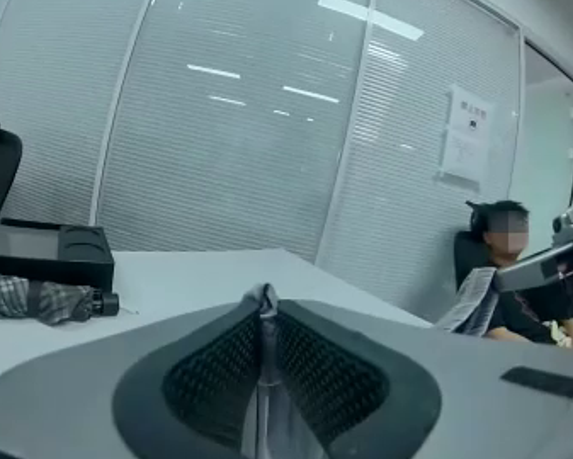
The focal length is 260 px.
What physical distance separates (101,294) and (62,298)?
70 millimetres

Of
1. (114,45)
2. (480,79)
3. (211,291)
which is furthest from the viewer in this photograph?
(480,79)

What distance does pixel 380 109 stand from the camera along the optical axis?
108.6 centimetres

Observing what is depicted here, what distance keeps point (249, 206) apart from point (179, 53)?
773 mm

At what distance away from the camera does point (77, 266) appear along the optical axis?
0.384 meters

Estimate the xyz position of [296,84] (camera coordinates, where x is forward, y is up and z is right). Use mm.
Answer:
(1012, 635, 55)

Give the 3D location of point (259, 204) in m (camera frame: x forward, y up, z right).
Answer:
(1.122, 0.107, -0.119)

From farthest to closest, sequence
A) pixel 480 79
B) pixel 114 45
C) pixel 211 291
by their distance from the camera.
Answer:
pixel 480 79, pixel 114 45, pixel 211 291

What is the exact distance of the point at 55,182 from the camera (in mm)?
964

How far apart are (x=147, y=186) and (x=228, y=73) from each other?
2.060 feet

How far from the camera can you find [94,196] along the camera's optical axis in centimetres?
101.2

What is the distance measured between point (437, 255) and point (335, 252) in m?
0.583

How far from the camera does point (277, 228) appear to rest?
1.157 m

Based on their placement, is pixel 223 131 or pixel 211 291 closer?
pixel 211 291

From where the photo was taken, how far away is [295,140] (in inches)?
42.22

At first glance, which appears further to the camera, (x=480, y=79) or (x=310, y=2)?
(x=480, y=79)

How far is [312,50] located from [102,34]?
103.1 cm

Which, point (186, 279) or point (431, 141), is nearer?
point (186, 279)

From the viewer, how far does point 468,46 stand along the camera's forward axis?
1064 millimetres

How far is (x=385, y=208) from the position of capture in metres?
1.201

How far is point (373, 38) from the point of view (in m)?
0.998

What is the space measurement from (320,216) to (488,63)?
1.356 meters

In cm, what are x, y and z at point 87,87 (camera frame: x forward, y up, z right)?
(87.8, 63.6, -94.1)
